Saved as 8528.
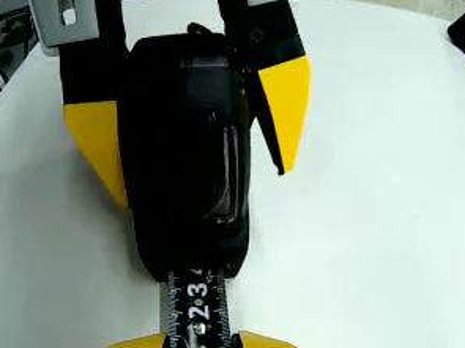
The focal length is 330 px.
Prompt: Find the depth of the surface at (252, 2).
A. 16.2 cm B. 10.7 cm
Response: B

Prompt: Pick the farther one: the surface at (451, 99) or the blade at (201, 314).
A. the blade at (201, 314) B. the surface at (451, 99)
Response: B

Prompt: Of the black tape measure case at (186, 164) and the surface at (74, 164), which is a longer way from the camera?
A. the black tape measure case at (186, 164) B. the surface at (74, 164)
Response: B

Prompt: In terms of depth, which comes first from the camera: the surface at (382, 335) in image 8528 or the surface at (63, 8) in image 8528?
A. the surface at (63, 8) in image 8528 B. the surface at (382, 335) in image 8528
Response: A

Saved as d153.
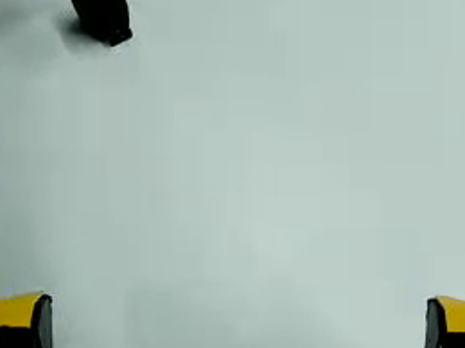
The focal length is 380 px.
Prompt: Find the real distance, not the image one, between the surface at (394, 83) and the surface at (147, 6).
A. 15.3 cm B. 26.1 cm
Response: B

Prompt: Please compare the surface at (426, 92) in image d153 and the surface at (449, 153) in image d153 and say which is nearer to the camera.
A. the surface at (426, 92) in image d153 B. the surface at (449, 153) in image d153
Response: B

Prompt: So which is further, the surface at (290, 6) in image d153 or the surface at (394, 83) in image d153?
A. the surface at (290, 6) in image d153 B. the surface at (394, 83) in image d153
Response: A

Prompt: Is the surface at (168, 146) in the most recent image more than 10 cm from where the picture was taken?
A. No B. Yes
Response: B

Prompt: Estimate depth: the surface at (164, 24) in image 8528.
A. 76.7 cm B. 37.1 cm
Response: B

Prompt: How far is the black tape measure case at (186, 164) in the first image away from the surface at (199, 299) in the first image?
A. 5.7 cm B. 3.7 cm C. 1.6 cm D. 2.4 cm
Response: A

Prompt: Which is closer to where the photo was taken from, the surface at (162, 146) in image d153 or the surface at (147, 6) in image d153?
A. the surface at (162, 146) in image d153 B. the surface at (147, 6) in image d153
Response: A

